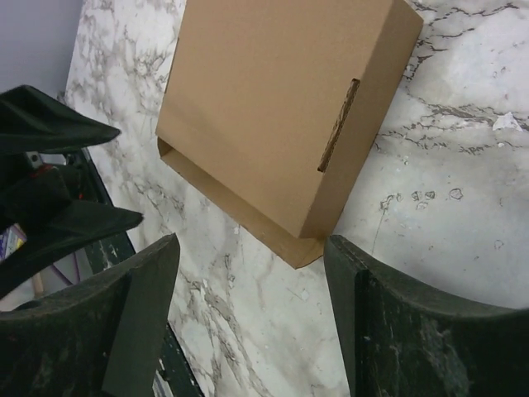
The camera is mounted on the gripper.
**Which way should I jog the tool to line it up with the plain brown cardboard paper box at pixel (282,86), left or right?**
right

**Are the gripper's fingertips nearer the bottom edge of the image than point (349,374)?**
no

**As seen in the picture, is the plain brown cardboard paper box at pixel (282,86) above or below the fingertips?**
above

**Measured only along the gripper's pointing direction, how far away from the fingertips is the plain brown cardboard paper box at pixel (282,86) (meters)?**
0.096 meters

